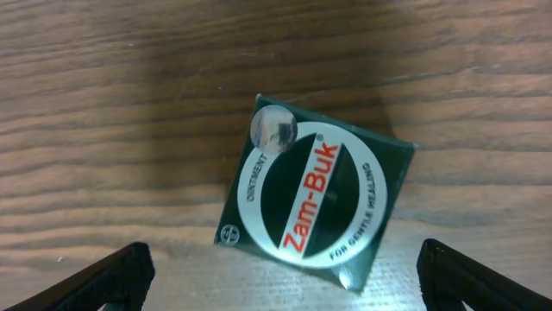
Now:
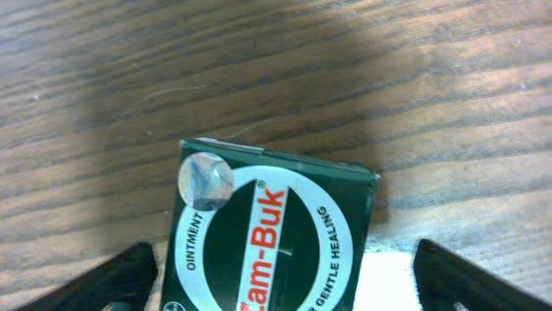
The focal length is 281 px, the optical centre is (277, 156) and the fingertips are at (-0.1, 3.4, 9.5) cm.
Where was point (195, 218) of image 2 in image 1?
[260, 159]
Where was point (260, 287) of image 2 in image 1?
[305, 222]
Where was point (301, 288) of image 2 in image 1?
[338, 228]
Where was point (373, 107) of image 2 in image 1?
[416, 93]
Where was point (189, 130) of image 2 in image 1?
[254, 91]
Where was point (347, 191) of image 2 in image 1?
[389, 154]
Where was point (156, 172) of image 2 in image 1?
[221, 123]
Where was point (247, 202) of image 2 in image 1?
[306, 151]
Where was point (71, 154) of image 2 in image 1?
[152, 98]
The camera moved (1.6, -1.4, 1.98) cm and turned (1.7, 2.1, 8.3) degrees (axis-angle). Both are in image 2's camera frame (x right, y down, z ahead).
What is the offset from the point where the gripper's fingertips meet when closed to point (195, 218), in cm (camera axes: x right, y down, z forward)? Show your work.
Same point in image 1: (260, 159)
Lens distortion: small
Without the rotation = (260, 159) rotated by (-1.7, -2.1, -8.3) degrees = (251, 171)
Parallax in x = 251 - 195 = 56 px
Pixels from centre = 251 - 277 = -26 px
Depth = (focal length × move right - pixels from centre × move ahead) / parallax = (281 × 1.6 - (-26) × 1.98) / 56 = (449.6 - (-51.48)) / 56 = 501.08 / 56 = 8.9 cm
Right of the camera = (x - centre x) × depth / focal length = (195 - 277) × 8.9 / 281 = -2.6 cm
Down from the camera = (y - centre y) × depth / focal length = (218 - 156) × 8.9 / 281 = 2.0 cm
From the fingertips = (right, down, depth) - fingertips = (-2.6, 2.0, 8.9) - (-0.1, 3.4, 9.5) = (-2.5, -1.4, -0.6) cm
Is that point where the fingertips would close? maybe
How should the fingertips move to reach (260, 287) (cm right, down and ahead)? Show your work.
Same point in image 1: (305, 222)
Lens distortion: small
Without the rotation = (305, 222) rotated by (-1.7, -2.1, -8.3) degrees = (305, 227)
Parallax in y = 227 - 287 = -60 px
Pixels from centre = 227 - 156 = 71 px
Depth = (focal length × move down - pixels from centre × move ahead) / parallax = (281 × (-1.4) - 71 × 1.98) / (-60) = (-393.4 - 140.58) / (-60) = -533.98 / (-60) = 8.9 cm
Right of the camera = (x - centre x) × depth / focal length = (260 - 277) × 8.9 / 281 = -0.5 cm
Down from the camera = (y - centre y) × depth / focal length = (287 - 156) × 8.9 / 281 = 4.1 cm
From the fingertips = (right, down, depth) - fingertips = (-0.5, 4.1, 8.9) - (-0.1, 3.4, 9.5) = (-0.4, 0.7, -0.6) cm
Is that point where the fingertips would close? yes
